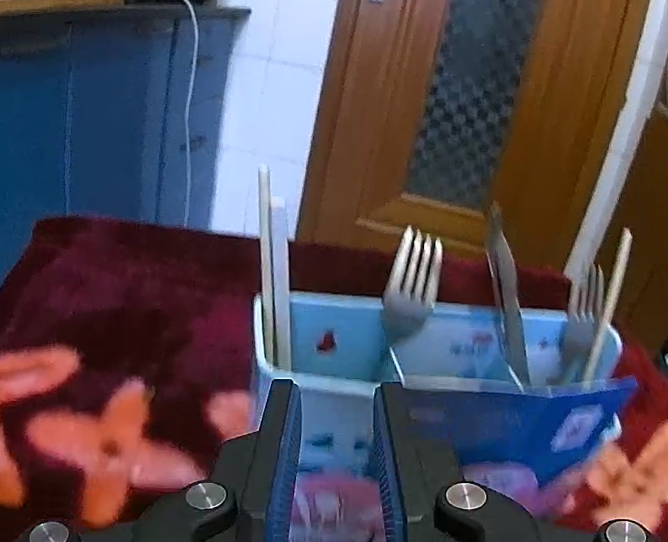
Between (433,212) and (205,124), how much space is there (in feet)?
2.369

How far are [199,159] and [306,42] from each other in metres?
0.461

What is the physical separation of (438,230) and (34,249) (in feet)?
4.270

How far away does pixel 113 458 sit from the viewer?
26.0 centimetres

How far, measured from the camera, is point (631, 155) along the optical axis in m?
1.291

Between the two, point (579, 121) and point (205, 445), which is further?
point (579, 121)

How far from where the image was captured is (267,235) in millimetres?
216

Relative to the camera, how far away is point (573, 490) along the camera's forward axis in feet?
0.812

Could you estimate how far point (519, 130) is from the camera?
1.398 metres

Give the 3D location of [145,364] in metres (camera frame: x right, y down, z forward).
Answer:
(-0.124, 0.062, 0.323)

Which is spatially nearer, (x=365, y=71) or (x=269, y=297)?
(x=269, y=297)

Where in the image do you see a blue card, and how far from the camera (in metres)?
(530, 422), 0.195 metres

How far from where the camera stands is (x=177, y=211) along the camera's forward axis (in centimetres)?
139.6

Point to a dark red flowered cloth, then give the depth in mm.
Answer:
(101, 292), 380 mm

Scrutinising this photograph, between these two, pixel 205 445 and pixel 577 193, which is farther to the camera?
pixel 577 193

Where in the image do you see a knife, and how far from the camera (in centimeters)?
(506, 300), 24.5 centimeters

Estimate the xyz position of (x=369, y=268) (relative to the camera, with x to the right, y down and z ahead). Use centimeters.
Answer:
(3.5, -0.2, 50.4)

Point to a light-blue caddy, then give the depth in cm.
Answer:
(328, 350), 24.7 cm

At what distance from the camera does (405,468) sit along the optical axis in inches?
3.40

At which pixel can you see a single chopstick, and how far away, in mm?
[610, 300], 259 mm

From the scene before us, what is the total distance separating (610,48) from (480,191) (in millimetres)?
592

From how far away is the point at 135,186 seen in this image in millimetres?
1118
